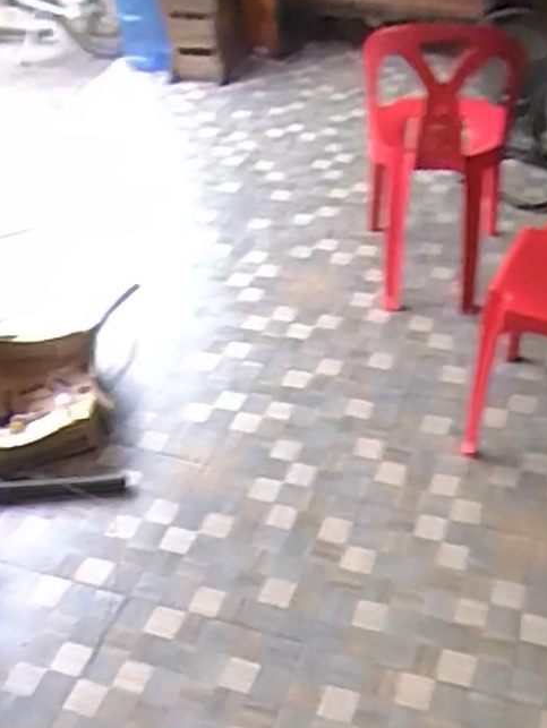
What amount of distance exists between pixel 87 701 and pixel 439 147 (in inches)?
65.49

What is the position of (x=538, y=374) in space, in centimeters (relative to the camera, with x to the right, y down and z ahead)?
(70.2, 2.8, 213.0)

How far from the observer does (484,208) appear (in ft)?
7.993

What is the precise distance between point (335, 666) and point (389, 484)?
47.8cm

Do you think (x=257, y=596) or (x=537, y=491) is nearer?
(x=257, y=596)

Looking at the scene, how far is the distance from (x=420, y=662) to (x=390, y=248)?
1.348 m

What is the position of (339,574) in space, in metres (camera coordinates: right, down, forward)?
(0.140, 0.448, 1.701)

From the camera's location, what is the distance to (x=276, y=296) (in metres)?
2.498

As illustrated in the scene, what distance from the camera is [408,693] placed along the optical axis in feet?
4.853

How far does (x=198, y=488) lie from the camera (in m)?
1.924

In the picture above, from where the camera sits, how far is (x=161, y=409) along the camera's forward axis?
7.072ft

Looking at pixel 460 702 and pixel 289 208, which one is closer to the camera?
pixel 460 702

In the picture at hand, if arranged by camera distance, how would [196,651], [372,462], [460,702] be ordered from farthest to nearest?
[372,462]
[196,651]
[460,702]

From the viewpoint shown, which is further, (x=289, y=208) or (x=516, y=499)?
(x=289, y=208)

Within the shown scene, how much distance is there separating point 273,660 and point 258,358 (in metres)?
0.963

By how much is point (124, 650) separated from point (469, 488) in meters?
0.836

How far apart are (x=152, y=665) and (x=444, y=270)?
1518mm

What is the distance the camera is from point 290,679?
1517 mm

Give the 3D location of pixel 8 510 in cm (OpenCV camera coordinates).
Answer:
(-60.1, 33.9, 191.3)

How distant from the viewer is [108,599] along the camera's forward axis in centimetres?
170.7

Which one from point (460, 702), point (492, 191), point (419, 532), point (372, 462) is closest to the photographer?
point (460, 702)

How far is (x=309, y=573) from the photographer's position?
1.716m

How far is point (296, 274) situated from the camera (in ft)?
8.440
